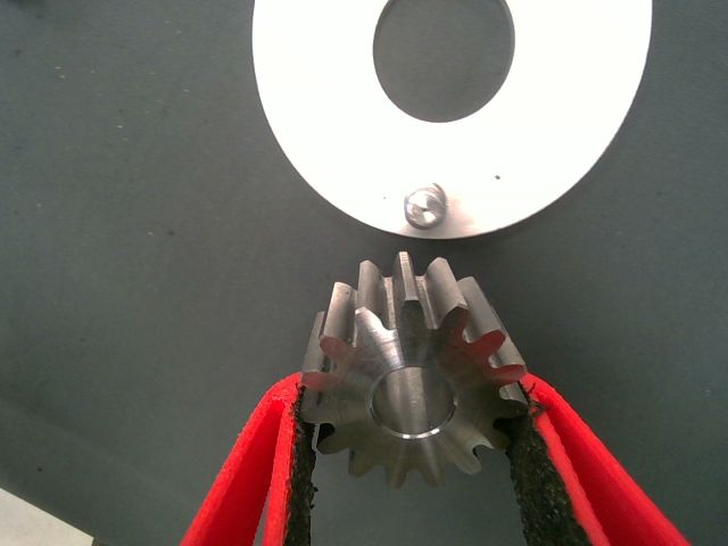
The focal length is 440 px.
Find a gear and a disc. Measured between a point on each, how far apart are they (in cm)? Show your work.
Gear: pixel (413, 364), depth: about 7.6 cm
Disc: pixel (502, 162), depth: about 16.7 cm
Gap across the image: about 7.4 cm
Depth gap = 16.7 - 7.6 = 9.1 cm
Straight-line distance = sqrt(gap across the image^2 + depth gap^2) = sqrt(7.4^2 + 9.1^2) = 11.7 cm
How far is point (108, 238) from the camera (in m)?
0.199
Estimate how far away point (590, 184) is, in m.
0.169
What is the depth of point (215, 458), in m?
0.225
